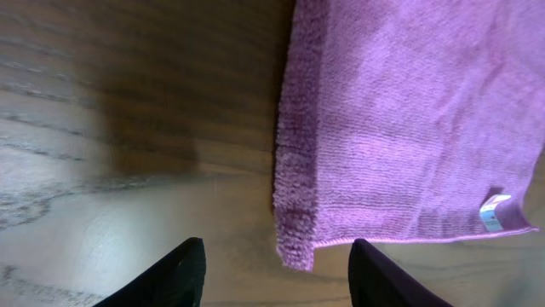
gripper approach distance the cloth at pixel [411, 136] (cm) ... 8.9
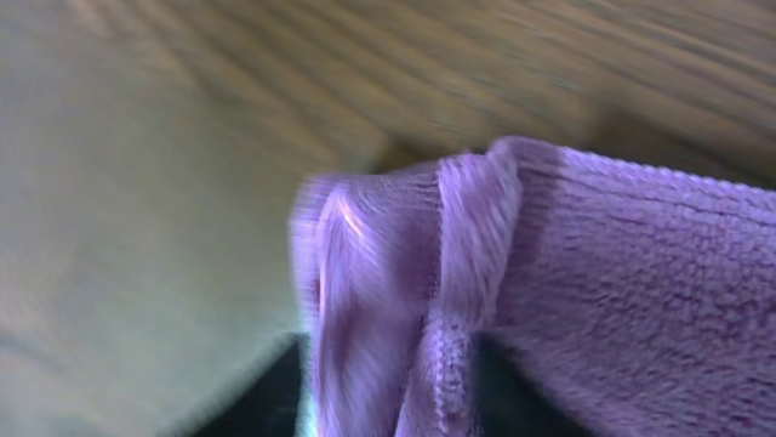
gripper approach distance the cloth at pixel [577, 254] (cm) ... 3.0
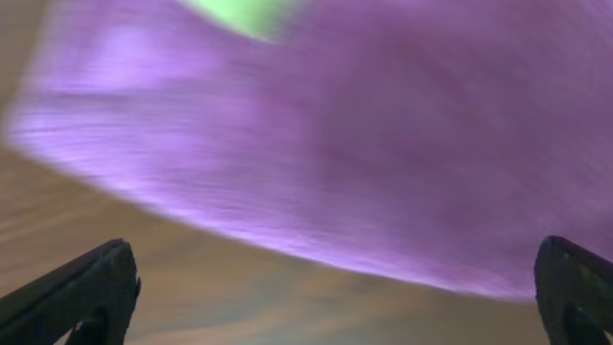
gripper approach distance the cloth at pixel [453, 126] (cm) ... 9.5
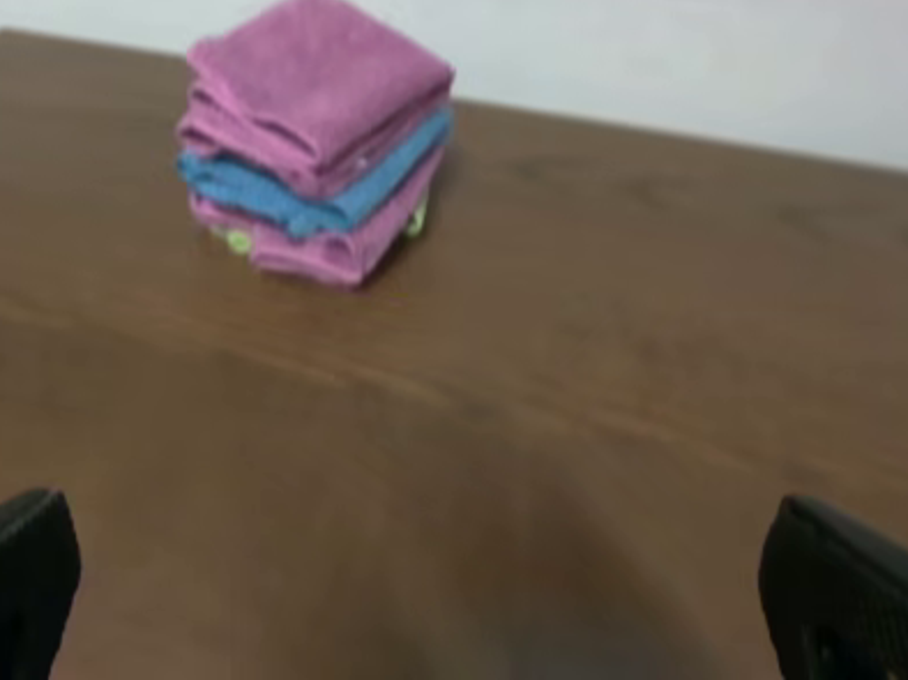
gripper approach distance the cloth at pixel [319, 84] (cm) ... 35.8
